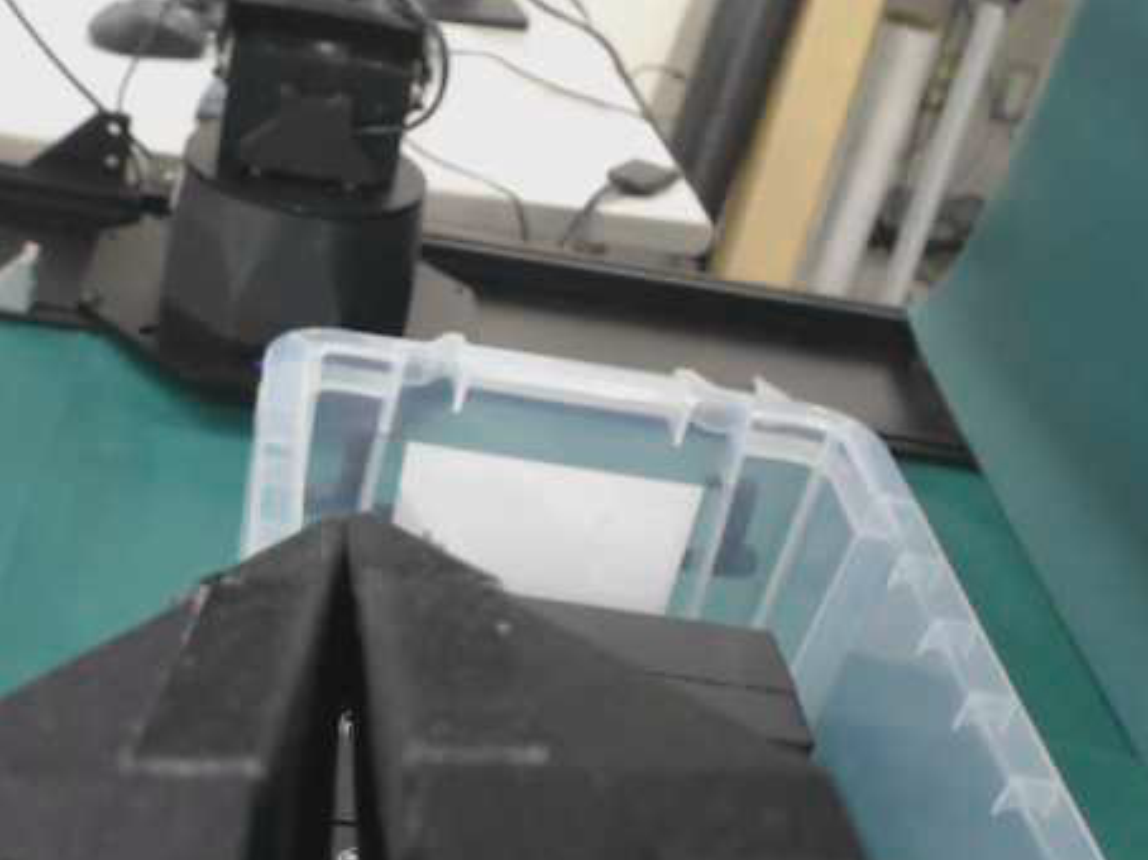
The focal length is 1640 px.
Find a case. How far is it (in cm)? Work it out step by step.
Position in the image: (565, 383)
Edges: (312, 332), (1098, 849)
Size in pixels = √((1098 - 312)² + (849 - 332)²) = 941 px
Physical size ≈ 26.3 cm
Depth = focal length · physical size / size in pixels = 1640 · 26.3 / 941 = 45.8 cm
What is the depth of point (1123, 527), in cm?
66.5
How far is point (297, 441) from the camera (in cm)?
47.1
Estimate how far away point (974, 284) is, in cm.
82.9
